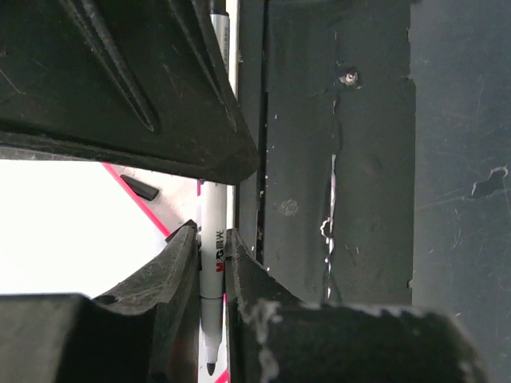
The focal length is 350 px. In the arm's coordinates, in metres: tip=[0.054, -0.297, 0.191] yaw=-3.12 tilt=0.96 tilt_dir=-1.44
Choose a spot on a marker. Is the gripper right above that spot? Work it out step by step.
Marker: pixel (210, 191)
Where the gripper would land: (248, 226)
Error right in the image ≈ 0.007 m, ignoring height (the point only appears left of the landing spot because of the viewpoint)
Error up in the image ≈ 0.016 m
Image right, in the arm's axes = (cos(yaw), sin(yaw)) = (cos(-3.12), sin(-3.12)) = (-1.000, -0.022)
Image up, in the arm's axes = (-sin(yaw), cos(yaw)) = (0.022, -1.000)
Move = error right × image right + error up × image up = 0.007 × (-1.000, -0.022) + 0.016 × (0.022, -1.000) = (-0.007, -0.016) m
Target = tip + move = (0.054, -0.297) + (-0.007, -0.016) = (0.047, -0.313) m
Length of the move = √((-0.007)² + (-0.016)²) = 0.017 m
Lined up (within 0.02 m)? 0.017 < 0.02, so yes
